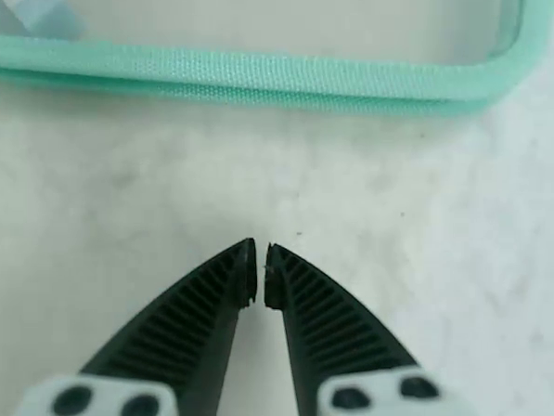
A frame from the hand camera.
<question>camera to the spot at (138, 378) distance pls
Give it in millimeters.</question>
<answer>I'd say 83 millimeters.</answer>
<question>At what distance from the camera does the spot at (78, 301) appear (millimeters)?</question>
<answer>Somewhere near 176 millimeters.</answer>
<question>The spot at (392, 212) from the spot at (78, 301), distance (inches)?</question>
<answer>That's roughly 5.4 inches.</answer>
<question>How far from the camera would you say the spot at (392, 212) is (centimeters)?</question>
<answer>I'd estimate 17.6 centimeters.</answer>
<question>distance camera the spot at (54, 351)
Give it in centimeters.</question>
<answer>17.4 centimeters from the camera.</answer>
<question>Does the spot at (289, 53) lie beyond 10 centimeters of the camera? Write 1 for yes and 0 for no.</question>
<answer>1</answer>
